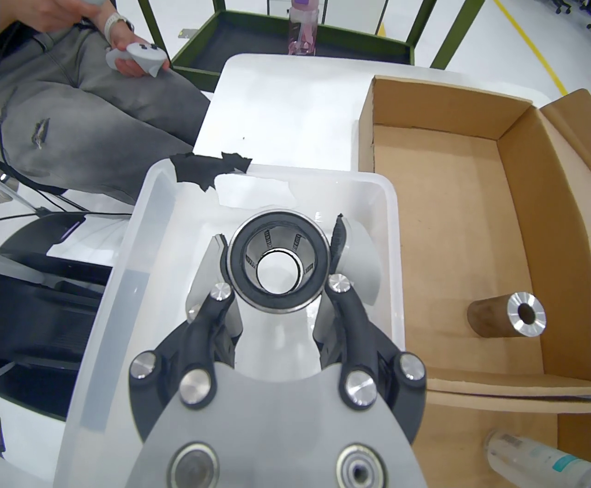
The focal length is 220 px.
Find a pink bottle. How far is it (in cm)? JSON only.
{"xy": [304, 10], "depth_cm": 49.8}
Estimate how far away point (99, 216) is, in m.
0.542
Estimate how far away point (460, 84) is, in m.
0.350
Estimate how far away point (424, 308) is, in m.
0.223
